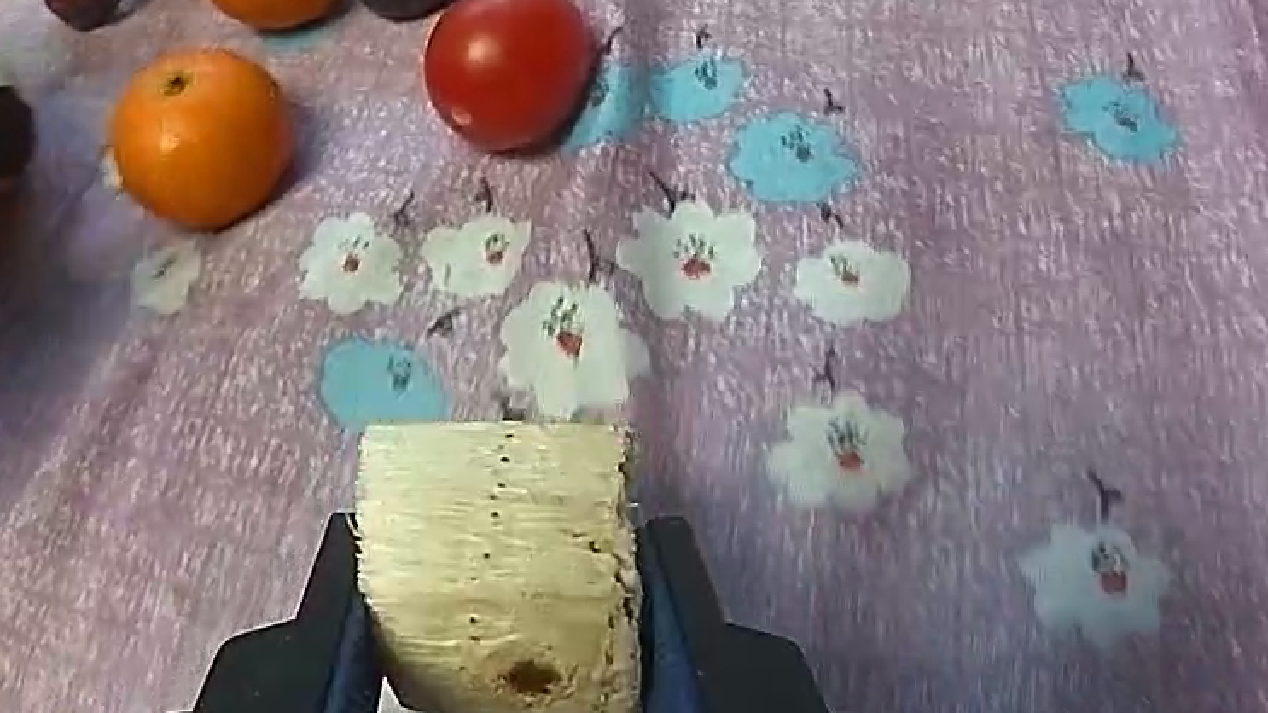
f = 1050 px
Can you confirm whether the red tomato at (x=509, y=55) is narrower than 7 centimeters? yes
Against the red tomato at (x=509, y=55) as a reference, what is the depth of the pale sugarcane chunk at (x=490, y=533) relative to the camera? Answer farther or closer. closer
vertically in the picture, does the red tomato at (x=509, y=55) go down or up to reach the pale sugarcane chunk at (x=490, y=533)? down
